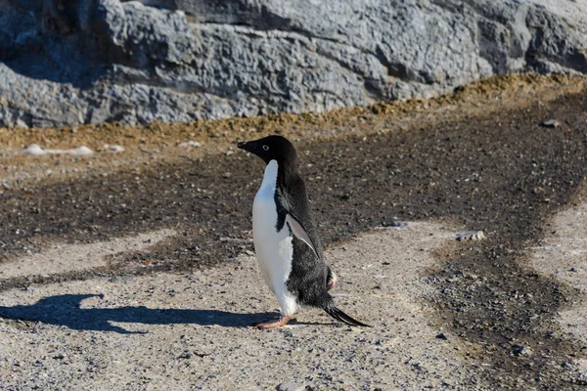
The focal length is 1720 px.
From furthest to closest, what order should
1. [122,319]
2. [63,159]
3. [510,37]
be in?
[510,37] > [63,159] > [122,319]

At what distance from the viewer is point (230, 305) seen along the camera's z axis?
10055mm

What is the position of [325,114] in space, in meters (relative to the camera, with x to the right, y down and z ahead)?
(0.36, -0.92, 19.56)

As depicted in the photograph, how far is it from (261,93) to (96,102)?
1.86m

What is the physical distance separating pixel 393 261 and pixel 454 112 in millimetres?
8033

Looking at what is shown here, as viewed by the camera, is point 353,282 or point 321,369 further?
point 353,282

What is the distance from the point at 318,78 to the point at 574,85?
10.5 ft

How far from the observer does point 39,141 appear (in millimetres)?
18500

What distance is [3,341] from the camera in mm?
8820

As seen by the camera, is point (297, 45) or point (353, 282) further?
point (297, 45)

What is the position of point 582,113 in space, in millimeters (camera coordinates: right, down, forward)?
(3183, -899, 18953)

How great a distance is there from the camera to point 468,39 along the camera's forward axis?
20.5 m

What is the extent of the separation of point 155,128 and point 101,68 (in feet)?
3.24

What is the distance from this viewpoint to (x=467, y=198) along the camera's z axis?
49.5 ft

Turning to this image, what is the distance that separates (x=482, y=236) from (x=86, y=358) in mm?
5152

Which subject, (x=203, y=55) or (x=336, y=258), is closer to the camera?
(x=336, y=258)

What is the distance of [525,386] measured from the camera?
25.6ft

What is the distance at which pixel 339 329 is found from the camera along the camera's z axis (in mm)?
9172

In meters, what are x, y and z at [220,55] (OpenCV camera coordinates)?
(-0.81, -1.56, 19.16)

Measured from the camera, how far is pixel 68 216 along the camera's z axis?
14422mm

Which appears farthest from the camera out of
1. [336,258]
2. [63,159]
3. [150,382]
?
[63,159]

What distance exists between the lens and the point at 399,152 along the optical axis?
17500 mm

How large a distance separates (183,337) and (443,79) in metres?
11.9
